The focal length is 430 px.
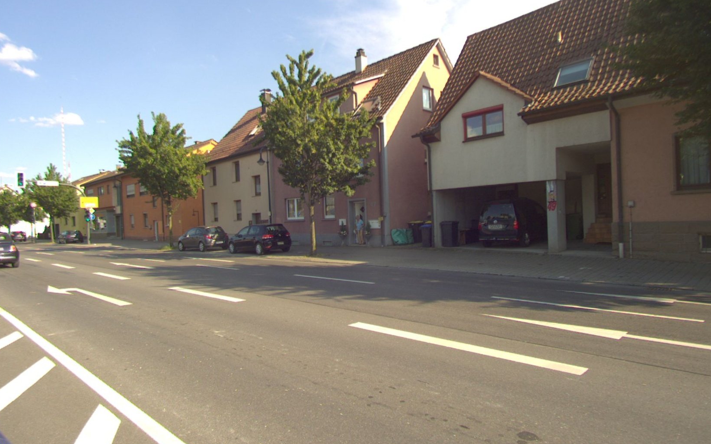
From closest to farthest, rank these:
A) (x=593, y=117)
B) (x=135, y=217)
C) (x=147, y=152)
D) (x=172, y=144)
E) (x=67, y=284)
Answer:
(x=67, y=284) < (x=593, y=117) < (x=147, y=152) < (x=172, y=144) < (x=135, y=217)

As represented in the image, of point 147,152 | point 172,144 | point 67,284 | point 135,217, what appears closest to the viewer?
point 67,284

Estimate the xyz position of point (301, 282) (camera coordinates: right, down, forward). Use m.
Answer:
(-1.39, 1.50, 10.91)

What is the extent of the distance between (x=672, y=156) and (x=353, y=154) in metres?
10.7

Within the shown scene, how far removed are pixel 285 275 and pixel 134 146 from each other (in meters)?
18.3

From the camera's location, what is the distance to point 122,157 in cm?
2629

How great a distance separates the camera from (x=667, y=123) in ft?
41.7

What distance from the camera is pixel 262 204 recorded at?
27297 mm

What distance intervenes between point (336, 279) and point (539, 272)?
17.9ft

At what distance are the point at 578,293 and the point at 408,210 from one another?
515 inches

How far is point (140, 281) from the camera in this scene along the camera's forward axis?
11949 mm

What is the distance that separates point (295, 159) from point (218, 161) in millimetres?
13911

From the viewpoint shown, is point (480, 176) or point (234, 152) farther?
point (234, 152)

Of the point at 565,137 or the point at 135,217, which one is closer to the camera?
the point at 565,137

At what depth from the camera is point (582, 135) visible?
46.6 feet

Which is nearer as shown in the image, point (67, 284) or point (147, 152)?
point (67, 284)

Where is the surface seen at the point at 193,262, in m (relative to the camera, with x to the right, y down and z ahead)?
(-7.14, 1.76, 18.68)

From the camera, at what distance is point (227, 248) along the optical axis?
22642mm

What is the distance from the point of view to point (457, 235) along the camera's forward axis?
1880cm

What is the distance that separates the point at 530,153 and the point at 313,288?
9796 mm

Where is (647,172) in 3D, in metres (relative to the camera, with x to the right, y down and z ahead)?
(8.51, -1.42, 13.07)

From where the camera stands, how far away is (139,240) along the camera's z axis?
4245 cm

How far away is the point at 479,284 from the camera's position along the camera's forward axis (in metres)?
10.2
